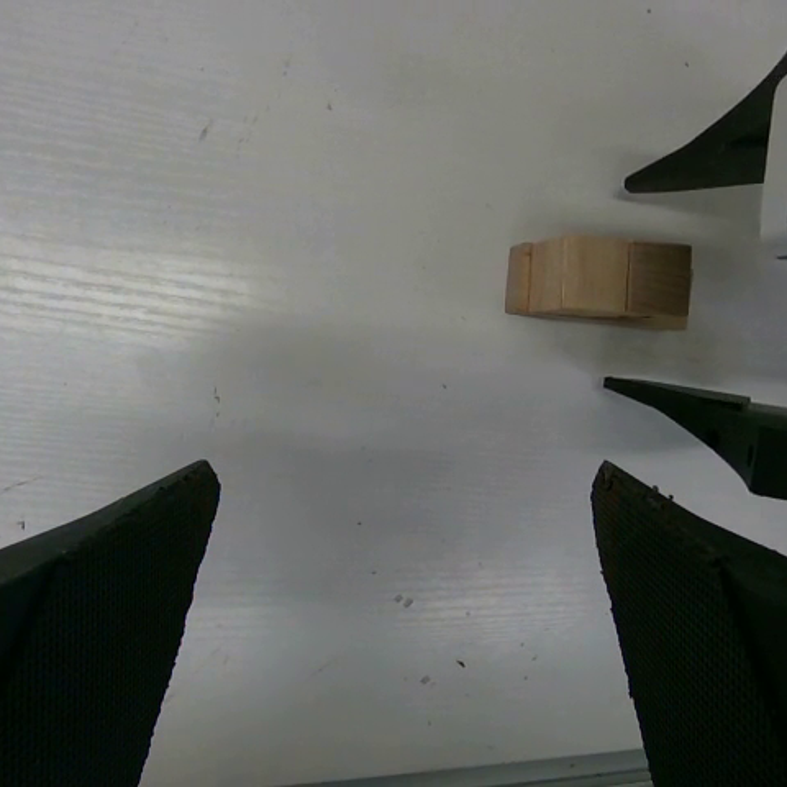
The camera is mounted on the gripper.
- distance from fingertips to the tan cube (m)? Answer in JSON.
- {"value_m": 0.138}
